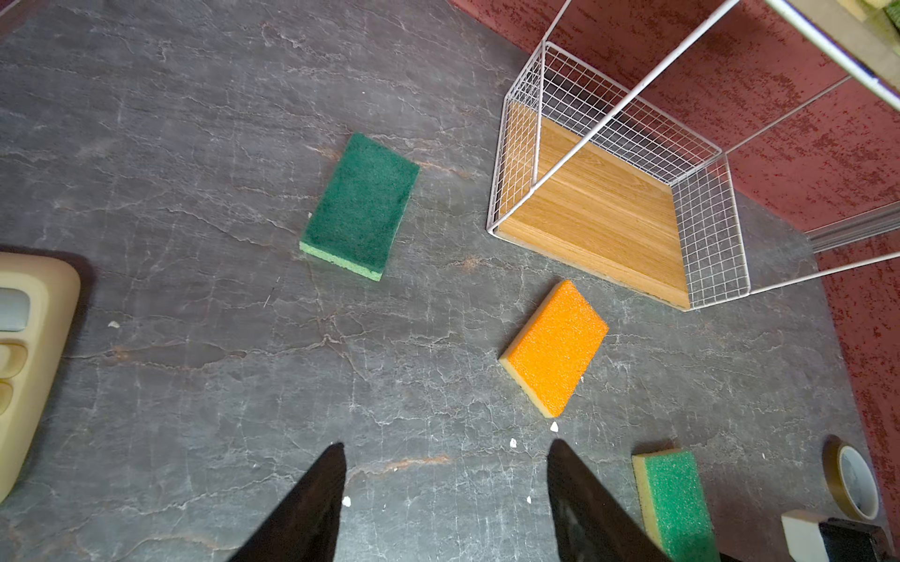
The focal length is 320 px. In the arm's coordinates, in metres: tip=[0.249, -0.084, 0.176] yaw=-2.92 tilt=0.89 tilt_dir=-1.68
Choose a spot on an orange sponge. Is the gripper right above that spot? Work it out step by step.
Orange sponge: pixel (554, 348)
Where the gripper would land: (360, 430)
Error right in the picture ≈ 0.174 m
Error up in the picture ≈ 0.064 m
Picture right, in the arm's axes = (cos(yaw), sin(yaw)) = (cos(-2.92), sin(-2.92)) = (-0.976, -0.220)
Picture up, in the arm's axes = (-sin(yaw), cos(yaw)) = (0.220, -0.976)
Move = error right × picture right + error up × picture up = 0.174 × (-0.976, -0.220) + 0.064 × (0.220, -0.976) = (-0.156, -0.101) m
New position = tip + move = (0.249, -0.084) + (-0.156, -0.101) = (0.093, -0.185) m
Length of the move = √((-0.156)² + (-0.101)²) = 0.186 m
Lined up (within 0.02 m)? 0.186 ≥ 0.02, so no
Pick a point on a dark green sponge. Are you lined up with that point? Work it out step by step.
Dark green sponge: pixel (362, 206)
Where the gripper would land: (360, 430)
Error right in the picture ≈ -0.017 m
Error up in the picture ≈ 0.167 m
Picture right, in the arm's axes = (cos(yaw), sin(yaw)) = (cos(-2.92), sin(-2.92)) = (-0.976, -0.220)
Picture up, in the arm's axes = (-sin(yaw), cos(yaw)) = (0.220, -0.976)
Move = error right × picture right + error up × picture up = -0.017 × (-0.976, -0.220) + 0.167 × (0.220, -0.976) = (0.053, -0.159) m
New position = tip + move = (0.249, -0.084) + (0.053, -0.159) = (0.302, -0.243) m
Length of the move = √(0.053² + (-0.159)²) = 0.168 m
Lined up (within 0.02 m)? 0.168 ≥ 0.02, so no
